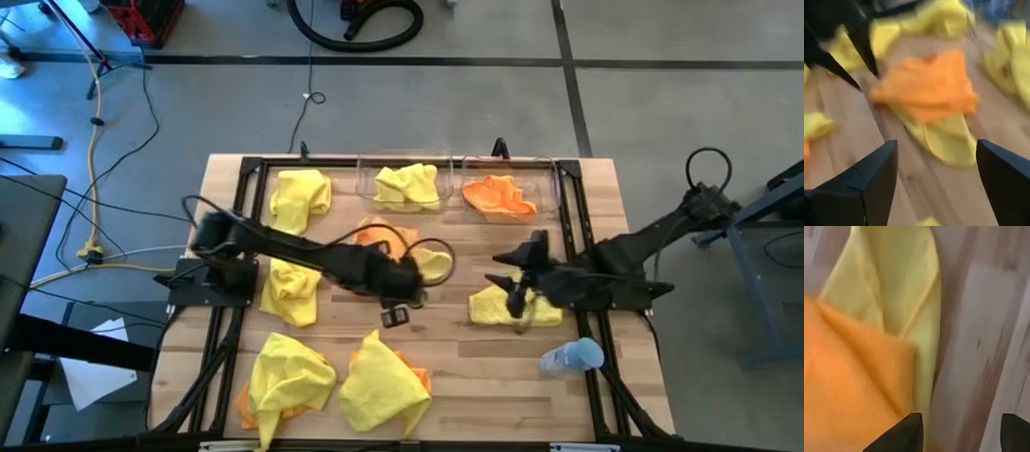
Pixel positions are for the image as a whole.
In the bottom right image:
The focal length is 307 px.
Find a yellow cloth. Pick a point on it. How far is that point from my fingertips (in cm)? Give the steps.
Where the fingertips would meet: pixel (966, 430), depth ≈ 11.0 cm
Yellow cloth: pixel (893, 273), depth ≈ 23.3 cm
Ahead = object depth − fingertip depth = 23.3 − 11.0 = 12.3 cm
Right of the fingertips ≈ -4.4 cm
Down from the fingertips ≈ -9.8 cm
Straight-line distance = √(ahead² + right² + down²) = √(12.3² + (-4.4)² + (-9.8)²) = 16.3 cm
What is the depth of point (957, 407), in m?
0.23
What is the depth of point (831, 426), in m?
0.20
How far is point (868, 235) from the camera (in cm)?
22.3
